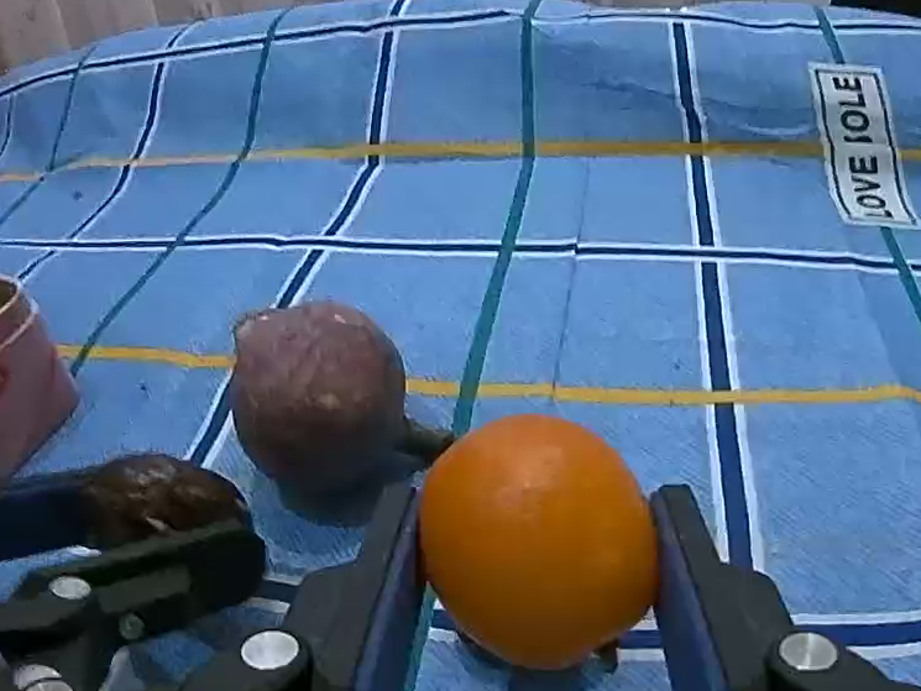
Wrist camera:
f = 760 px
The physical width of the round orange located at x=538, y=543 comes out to 0.034 m.
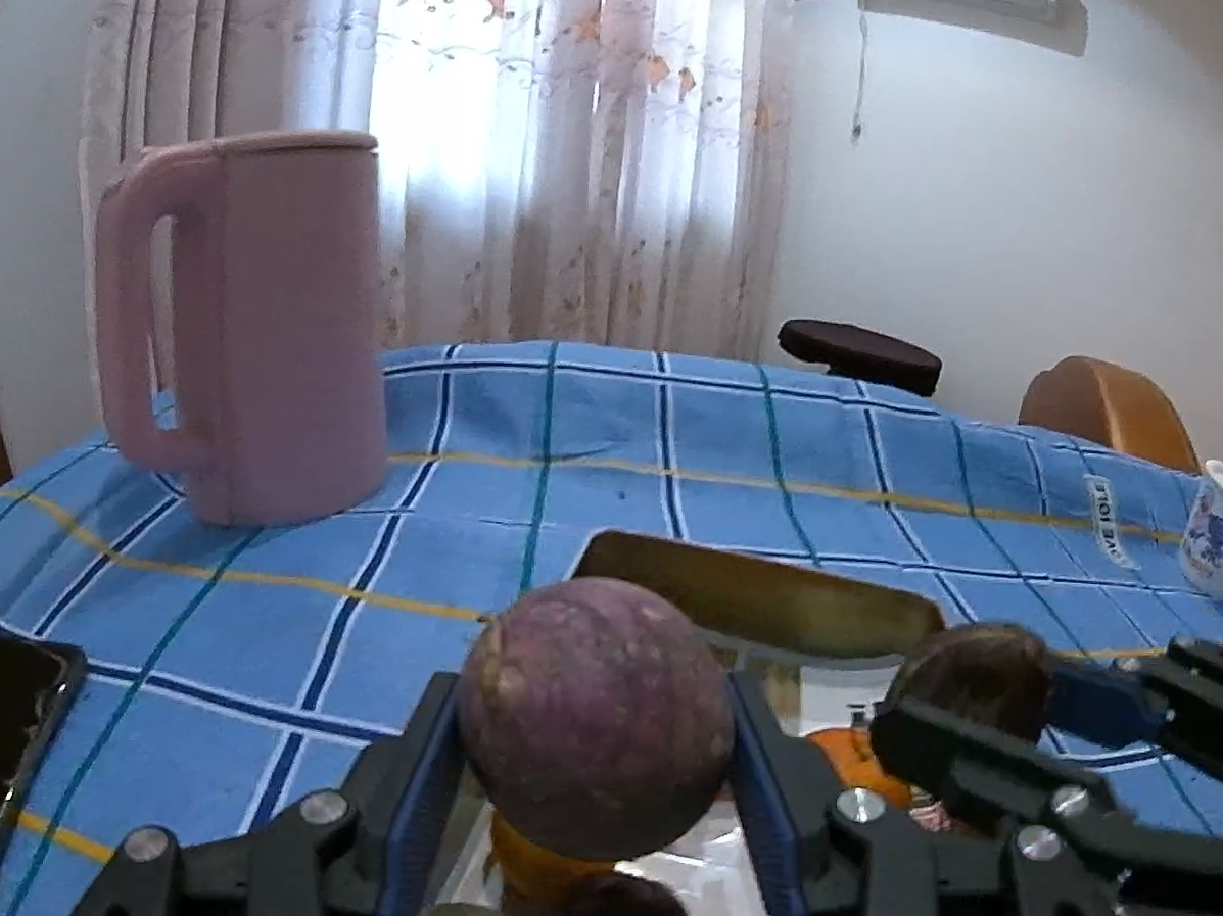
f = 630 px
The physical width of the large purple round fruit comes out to 0.042 m.
